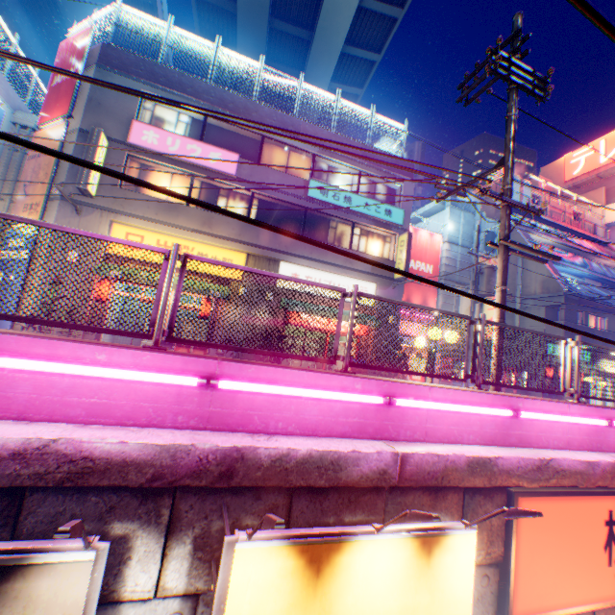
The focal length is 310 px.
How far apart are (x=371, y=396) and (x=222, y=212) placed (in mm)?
3001

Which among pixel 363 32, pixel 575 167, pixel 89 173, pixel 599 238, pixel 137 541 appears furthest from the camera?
pixel 575 167

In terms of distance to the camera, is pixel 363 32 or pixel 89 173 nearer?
pixel 89 173

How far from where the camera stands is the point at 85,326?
11.7 ft

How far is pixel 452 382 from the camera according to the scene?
61.8 feet

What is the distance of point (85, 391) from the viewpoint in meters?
3.11

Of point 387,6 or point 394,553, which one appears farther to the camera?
point 387,6

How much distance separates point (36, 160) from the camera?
13.3 metres

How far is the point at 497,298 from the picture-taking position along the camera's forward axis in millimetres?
6543

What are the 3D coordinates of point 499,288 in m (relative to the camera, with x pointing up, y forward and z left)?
(0.40, 6.55, -4.08)

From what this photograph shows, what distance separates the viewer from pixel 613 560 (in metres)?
4.80

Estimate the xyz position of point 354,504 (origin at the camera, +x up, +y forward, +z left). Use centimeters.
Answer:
(-229, 358, -54)

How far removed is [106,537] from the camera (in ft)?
9.11

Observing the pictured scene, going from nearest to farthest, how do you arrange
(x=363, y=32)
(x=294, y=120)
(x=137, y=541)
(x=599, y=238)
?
(x=137, y=541)
(x=294, y=120)
(x=363, y=32)
(x=599, y=238)

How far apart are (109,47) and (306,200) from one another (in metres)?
10.4

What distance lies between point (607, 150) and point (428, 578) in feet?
179

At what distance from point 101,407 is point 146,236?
11.8 meters

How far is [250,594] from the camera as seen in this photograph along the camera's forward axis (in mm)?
2547

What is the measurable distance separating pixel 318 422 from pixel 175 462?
1716mm

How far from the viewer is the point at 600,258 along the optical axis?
28.3 metres

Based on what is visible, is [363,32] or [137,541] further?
[363,32]

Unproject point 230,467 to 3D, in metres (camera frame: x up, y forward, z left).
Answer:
(-1.57, 3.01, 0.76)

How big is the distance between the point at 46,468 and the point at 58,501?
39cm
